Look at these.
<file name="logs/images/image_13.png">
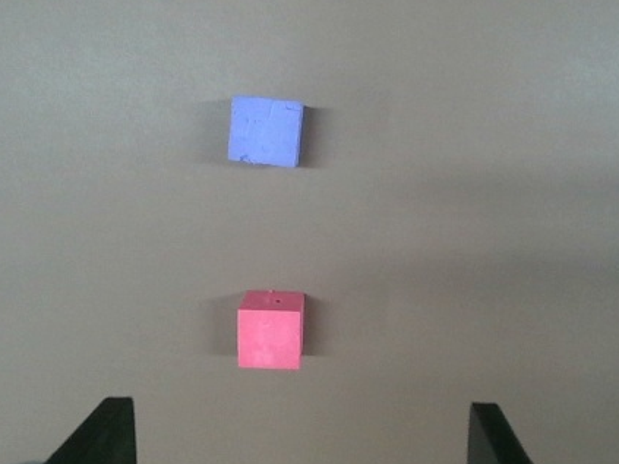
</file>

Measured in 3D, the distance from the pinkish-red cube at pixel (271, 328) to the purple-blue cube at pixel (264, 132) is 185 mm.
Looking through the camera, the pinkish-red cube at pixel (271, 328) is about 546 mm away.
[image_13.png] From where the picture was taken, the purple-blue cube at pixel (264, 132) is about 510 mm away.
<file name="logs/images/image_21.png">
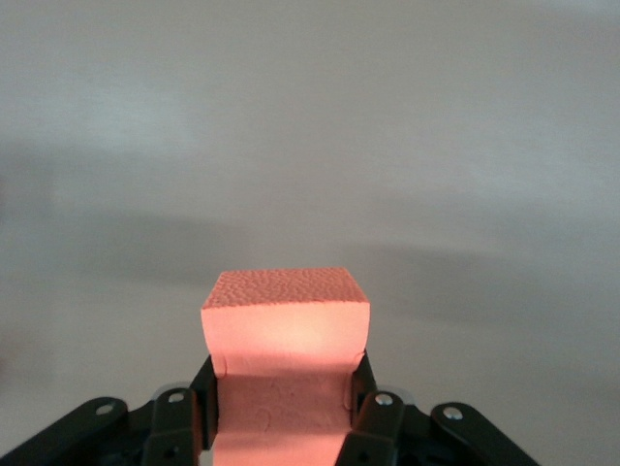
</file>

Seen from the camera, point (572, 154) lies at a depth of 360 mm.
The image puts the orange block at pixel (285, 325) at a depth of 133 mm.
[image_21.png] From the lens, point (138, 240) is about 380 mm away.
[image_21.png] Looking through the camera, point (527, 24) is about 339 mm away.
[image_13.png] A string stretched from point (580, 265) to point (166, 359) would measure 450 mm.
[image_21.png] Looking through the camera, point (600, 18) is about 337 mm away.
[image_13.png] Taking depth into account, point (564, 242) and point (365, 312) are 220 mm apart.
